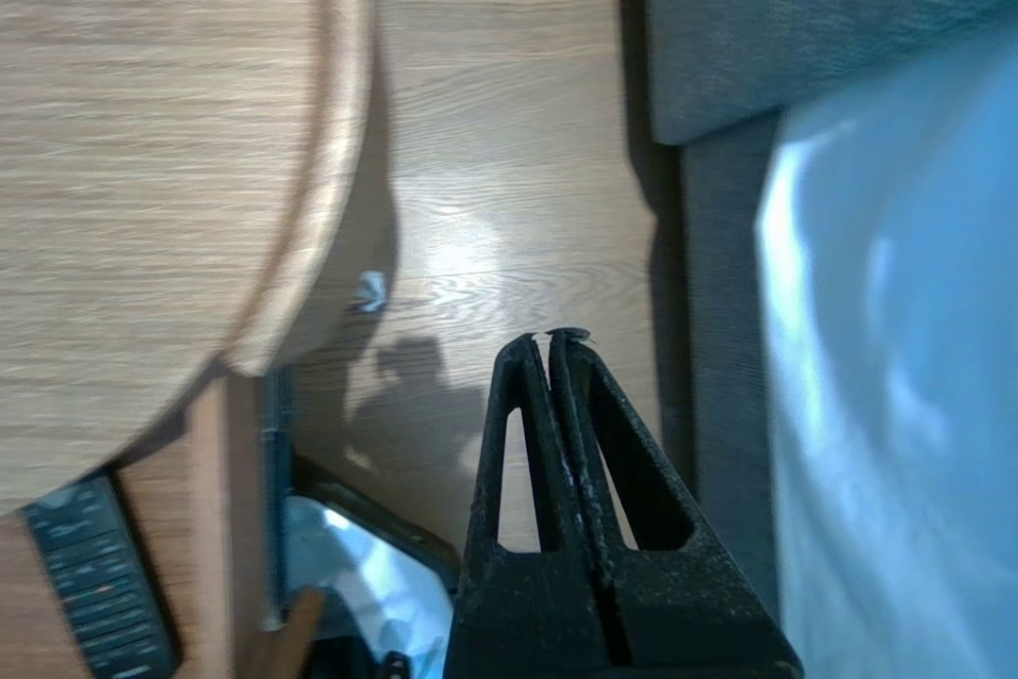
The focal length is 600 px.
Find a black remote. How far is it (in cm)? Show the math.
Location: (91, 559)
Endpoints: (60, 605), (145, 569)
Apparent size = sqrt((145 - 60)^2 + (605 - 569)^2) = 92 px
Actual size: about 4.9 cm
Depth = focal length * actual size / apparent size = 600 * 4.9 / 92 = 32.0 cm
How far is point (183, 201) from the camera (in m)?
0.225
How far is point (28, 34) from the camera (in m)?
0.215
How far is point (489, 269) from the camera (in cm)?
78.6
